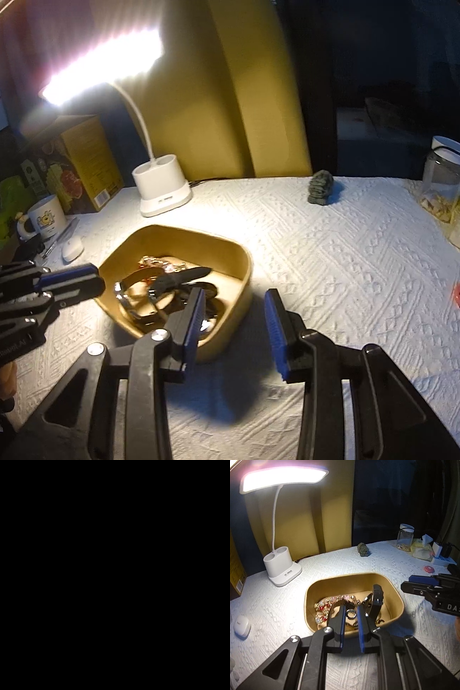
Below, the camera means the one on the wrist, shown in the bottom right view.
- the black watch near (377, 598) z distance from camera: 15 cm
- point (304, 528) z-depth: 33 cm
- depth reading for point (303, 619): 20 cm
